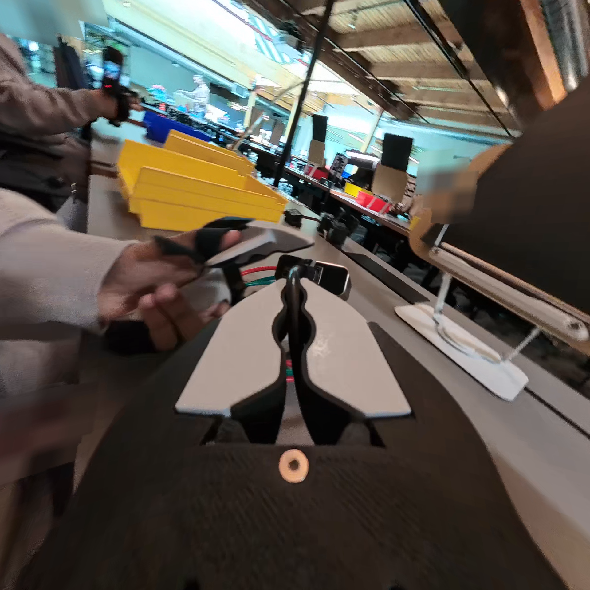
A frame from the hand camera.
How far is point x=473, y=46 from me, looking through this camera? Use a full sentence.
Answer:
Point x=473, y=46 lies at roughly 251.4 centimeters from the camera.
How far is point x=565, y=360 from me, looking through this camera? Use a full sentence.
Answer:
Point x=565, y=360 lies at roughly 288.3 centimeters from the camera.
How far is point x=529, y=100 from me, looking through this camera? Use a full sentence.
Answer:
Point x=529, y=100 lies at roughly 350.7 centimeters from the camera.
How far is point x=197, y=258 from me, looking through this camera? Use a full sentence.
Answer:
Point x=197, y=258 lies at roughly 19.5 centimeters from the camera.
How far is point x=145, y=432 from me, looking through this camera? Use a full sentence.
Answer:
Point x=145, y=432 lies at roughly 5.9 centimeters from the camera.
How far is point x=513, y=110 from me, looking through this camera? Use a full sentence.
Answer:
Point x=513, y=110 lies at roughly 345.3 centimeters from the camera.
